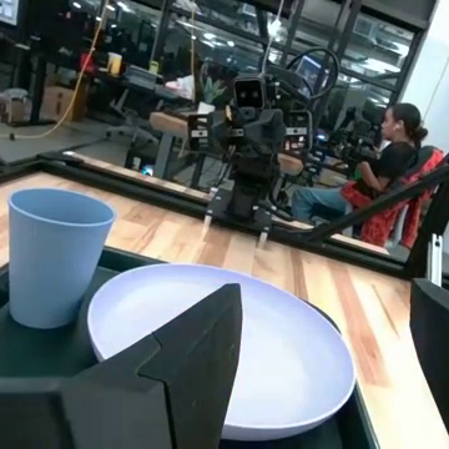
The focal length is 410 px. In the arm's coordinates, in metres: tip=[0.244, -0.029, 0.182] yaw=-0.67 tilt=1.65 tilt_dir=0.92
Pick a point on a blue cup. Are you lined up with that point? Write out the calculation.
Blue cup: pixel (55, 282)
Where the gripper would land if lowered straight down: below the image
Error right in the image ≈ -0.160 m
Error up in the image ≈ 0.201 m
Image right, in the arm's axes = (cos(yaw), sin(yaw)) = (cos(-0.67), sin(-0.67)) = (0.784, -0.621)
Image up, in the arm's axes = (-sin(yaw), cos(yaw)) = (0.621, 0.784)
Move = error right × image right + error up × image up = -0.160 × (0.784, -0.621) + 0.201 × (0.621, 0.784) = (-0.001, 0.257) m
Goal = tip + move = (0.244, -0.029) + (-0.001, 0.257) = (0.243, 0.228) m
Distance to move = √((-0.001)² + 0.257²) = 0.257 m
Lined up (within 0.02 m)? 0.257 ≥ 0.02, so no
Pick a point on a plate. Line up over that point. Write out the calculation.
Plate: pixel (294, 379)
Where the gripper would land if lowered straight down: below the image
Error right in the image ≈ 0.064 m
Error up in the image ≈ 0.238 m
Image right, in the arm's axes = (cos(yaw), sin(yaw)) = (cos(-0.67), sin(-0.67)) = (0.784, -0.621)
Image up, in the arm's axes = (-sin(yaw), cos(yaw)) = (0.621, 0.784)
Move = error right × image right + error up × image up = 0.064 × (0.784, -0.621) + 0.238 × (0.621, 0.784) = (0.198, 0.147) m
Goal = tip + move = (0.244, -0.029) + (0.198, 0.147) = (0.442, 0.118) m
Distance to move = √(0.198² + 0.147²) = 0.247 m
Lined up before the move (within 0.02 m)? 0.247 ≥ 0.02, so no
